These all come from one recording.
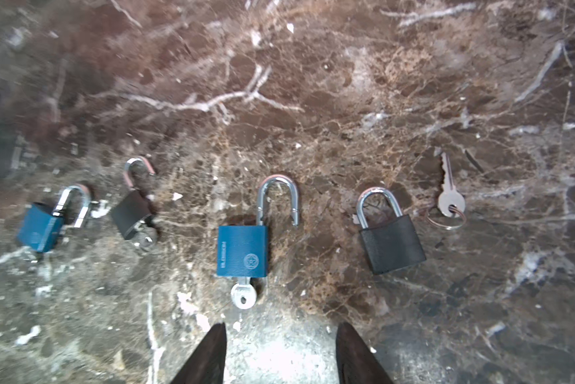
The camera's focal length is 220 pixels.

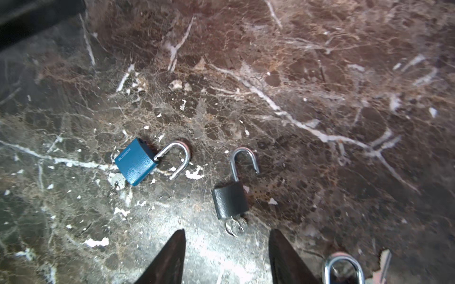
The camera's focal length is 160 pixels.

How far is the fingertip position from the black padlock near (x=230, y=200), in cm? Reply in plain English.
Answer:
Straight-line range from the fingertips to the black padlock near (x=230, y=200): 5.8 cm.
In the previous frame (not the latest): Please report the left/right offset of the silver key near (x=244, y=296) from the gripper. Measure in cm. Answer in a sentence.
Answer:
Laterally, the silver key near (x=244, y=296) lies away from the gripper tips by 2.4 cm left.
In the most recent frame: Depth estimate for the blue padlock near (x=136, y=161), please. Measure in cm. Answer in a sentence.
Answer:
Looking through the camera, the blue padlock near (x=136, y=161) is about 17.1 cm away.
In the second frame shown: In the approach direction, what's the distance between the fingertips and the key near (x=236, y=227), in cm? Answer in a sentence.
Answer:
Counting only the direction the gripper points, the key near (x=236, y=227) is ahead of the jaw tips by 4.8 cm.
